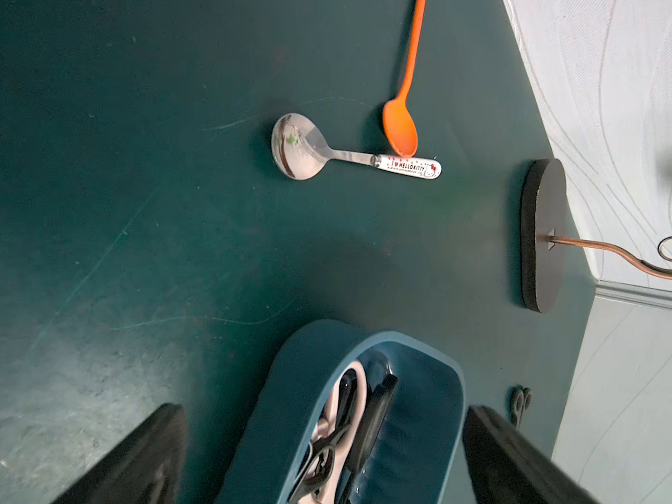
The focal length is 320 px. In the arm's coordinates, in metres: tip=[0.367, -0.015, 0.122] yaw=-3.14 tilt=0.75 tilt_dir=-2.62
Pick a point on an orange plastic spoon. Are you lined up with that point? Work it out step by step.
Orange plastic spoon: pixel (398, 124)
Going straight down, the gripper lands at: (204, 322)
Error right in the picture ≈ 0.151 m
Error up in the picture ≈ 0.119 m
Picture right, in the arm's axes = (cos(yaw), sin(yaw)) = (cos(-3.14), sin(-3.14)) = (-1.000, -0.002)
Picture up, in the arm's axes = (-sin(yaw), cos(yaw)) = (0.002, -1.000)
Move = error right × picture right + error up × picture up = 0.151 × (-1.000, -0.002) + 0.119 × (0.002, -1.000) = (-0.151, -0.119) m
New position = tip + move = (0.367, -0.015) + (-0.151, -0.119) = (0.216, -0.134) m
Distance to move = √((-0.151)² + (-0.119)²) = 0.192 m
Lined up (within 0.02 m)? 0.192 ≥ 0.02, so no
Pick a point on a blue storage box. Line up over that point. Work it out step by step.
Blue storage box: pixel (402, 480)
Going straight down, the gripper lands at: (204, 322)
Error right in the picture ≈ 0.138 m
Error up in the picture ≈ -0.145 m
Picture right, in the arm's axes = (cos(yaw), sin(yaw)) = (cos(-3.14), sin(-3.14)) = (-1.000, -0.002)
Picture up, in the arm's axes = (-sin(yaw), cos(yaw)) = (0.002, -1.000)
Move = error right × picture right + error up × picture up = 0.138 × (-1.000, -0.002) + (-0.145) × (0.002, -1.000) = (-0.138, 0.145) m
New position = tip + move = (0.367, -0.015) + (-0.138, 0.145) = (0.229, 0.130) m
Distance to move = √((-0.138)² + 0.145²) = 0.200 m
Already lined up (within 0.02 m)? 0.200 ≥ 0.02, so no
